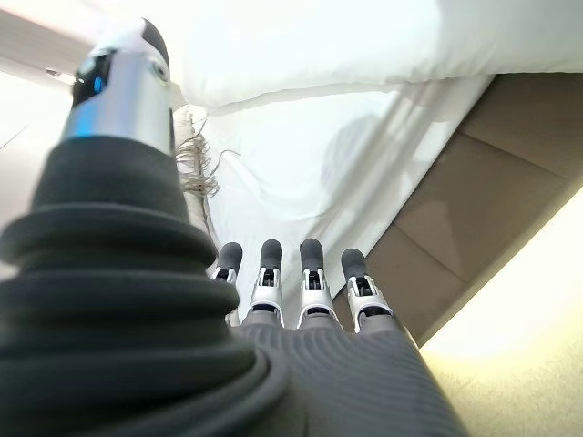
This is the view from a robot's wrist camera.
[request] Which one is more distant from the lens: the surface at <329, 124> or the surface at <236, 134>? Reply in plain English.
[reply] The surface at <236, 134>, it's more distant.
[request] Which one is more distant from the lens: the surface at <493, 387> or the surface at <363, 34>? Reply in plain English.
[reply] The surface at <493, 387>, it's more distant.
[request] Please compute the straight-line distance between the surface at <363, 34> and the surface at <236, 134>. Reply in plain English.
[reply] About 0.593 m.
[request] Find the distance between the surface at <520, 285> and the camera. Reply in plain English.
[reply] About 0.551 m.
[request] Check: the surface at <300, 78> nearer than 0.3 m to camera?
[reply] nope
